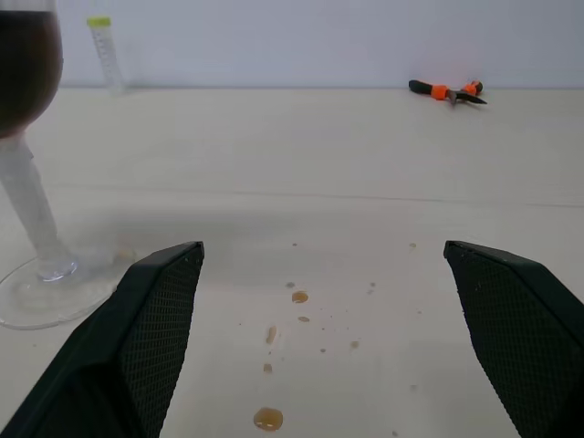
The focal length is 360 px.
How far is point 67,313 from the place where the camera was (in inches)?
7.78

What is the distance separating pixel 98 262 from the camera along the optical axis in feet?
0.767

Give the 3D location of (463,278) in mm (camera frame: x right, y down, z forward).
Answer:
(47, 16, 94)

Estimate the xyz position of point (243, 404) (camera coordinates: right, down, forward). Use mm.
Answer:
(-17, 76, 145)

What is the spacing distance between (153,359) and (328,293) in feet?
0.477

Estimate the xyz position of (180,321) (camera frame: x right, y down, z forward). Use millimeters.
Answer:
(-24, 24, 84)

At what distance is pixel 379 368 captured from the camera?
0.159 meters

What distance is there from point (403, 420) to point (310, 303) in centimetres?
7.5

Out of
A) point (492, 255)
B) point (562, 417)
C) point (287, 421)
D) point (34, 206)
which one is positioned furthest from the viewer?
point (34, 206)

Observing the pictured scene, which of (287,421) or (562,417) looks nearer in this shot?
(562,417)

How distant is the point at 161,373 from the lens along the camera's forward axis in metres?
0.072

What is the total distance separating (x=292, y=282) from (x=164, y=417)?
141mm

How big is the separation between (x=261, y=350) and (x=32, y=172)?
146 millimetres

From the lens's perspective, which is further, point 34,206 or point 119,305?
point 34,206

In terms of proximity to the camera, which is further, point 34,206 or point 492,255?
point 34,206

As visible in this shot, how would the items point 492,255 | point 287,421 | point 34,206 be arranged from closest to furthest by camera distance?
point 492,255
point 287,421
point 34,206

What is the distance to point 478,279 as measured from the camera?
0.087 m

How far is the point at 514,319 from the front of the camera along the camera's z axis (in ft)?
0.240

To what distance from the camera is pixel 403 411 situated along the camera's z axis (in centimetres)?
13.8

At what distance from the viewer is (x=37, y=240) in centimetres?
20.7

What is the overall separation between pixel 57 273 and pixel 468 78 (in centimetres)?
60.1

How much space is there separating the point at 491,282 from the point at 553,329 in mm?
19

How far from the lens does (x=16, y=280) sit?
0.223 meters
